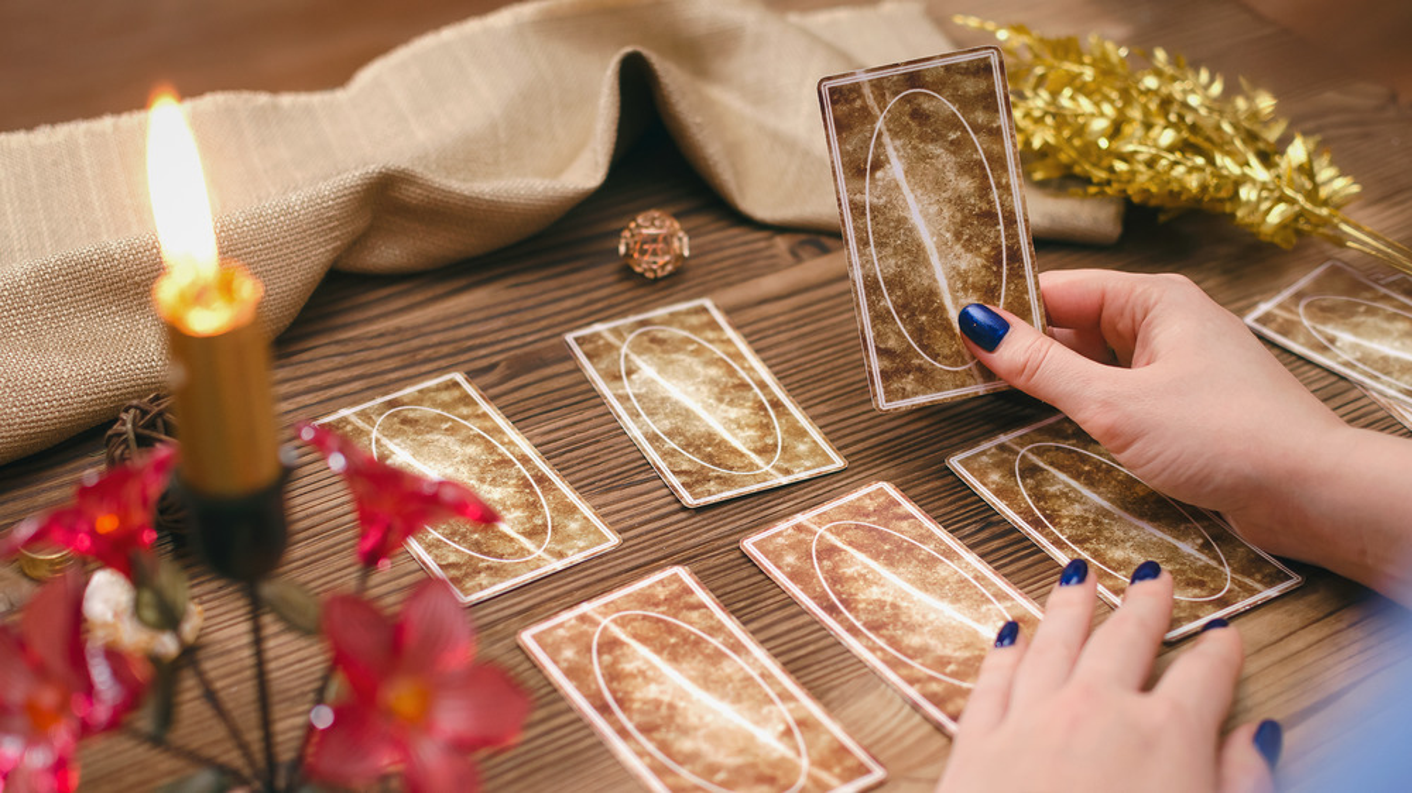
est. distance point (326, 321) to the tarot card held in hand @ (929, 216) ... 24.4 centimetres
the tarot card held in hand @ (929, 216) depth from viewpoint ... 54.6 centimetres
the candle flame z-depth ... 33.6 centimetres
the red flower @ (391, 495)–the candle flame @ (180, 195) distance ... 8.8 centimetres
